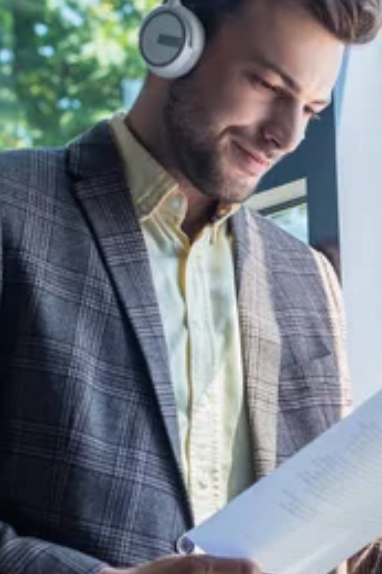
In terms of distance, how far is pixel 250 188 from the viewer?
1.72 meters

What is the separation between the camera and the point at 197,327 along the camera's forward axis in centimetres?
167

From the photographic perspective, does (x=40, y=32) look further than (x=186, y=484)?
Yes

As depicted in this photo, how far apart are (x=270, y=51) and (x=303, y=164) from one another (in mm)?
360

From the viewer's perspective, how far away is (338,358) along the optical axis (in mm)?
1775

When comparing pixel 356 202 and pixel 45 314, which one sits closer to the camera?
pixel 45 314

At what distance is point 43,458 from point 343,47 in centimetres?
57

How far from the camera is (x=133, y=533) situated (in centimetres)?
150

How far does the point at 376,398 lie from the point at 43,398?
0.36 metres

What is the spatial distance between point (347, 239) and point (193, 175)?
0.32m

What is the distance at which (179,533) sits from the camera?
1530 millimetres

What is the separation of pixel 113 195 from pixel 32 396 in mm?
263

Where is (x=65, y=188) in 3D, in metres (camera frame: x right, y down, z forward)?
(-0.13, -0.10, 1.67)

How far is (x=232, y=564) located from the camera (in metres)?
1.33

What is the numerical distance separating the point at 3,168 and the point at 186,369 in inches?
10.6

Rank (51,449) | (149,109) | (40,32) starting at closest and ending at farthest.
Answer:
1. (51,449)
2. (149,109)
3. (40,32)

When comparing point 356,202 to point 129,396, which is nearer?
point 129,396

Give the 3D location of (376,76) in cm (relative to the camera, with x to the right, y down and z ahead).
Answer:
(23, -27, 206)

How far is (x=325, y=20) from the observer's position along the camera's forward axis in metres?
1.72

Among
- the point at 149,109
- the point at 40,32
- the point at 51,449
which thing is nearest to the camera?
the point at 51,449

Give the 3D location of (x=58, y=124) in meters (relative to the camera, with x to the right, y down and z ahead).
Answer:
(-0.30, -0.37, 3.73)

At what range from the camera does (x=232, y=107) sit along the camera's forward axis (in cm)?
170

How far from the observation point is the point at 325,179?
6.54ft
